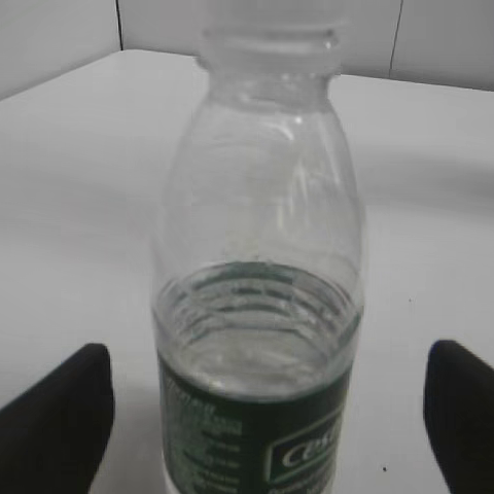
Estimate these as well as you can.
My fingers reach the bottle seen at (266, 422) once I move 0.0 inches left, 0.6 inches down and 0.2 inches forward.
